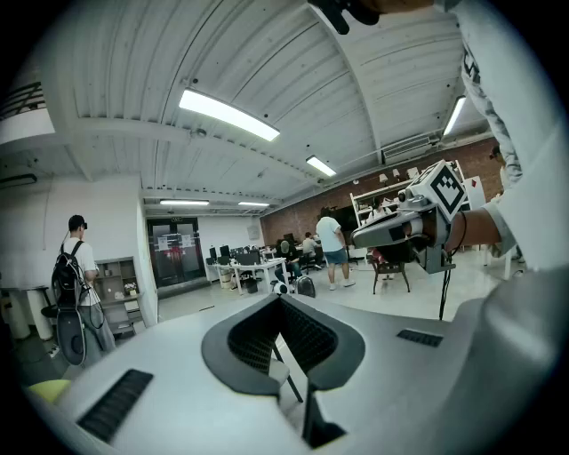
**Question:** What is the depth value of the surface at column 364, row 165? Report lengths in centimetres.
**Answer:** 358

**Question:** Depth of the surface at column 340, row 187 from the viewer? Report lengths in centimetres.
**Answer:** 425

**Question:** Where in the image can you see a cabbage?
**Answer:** No cabbage in this image.

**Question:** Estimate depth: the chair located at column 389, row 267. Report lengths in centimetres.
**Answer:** 196

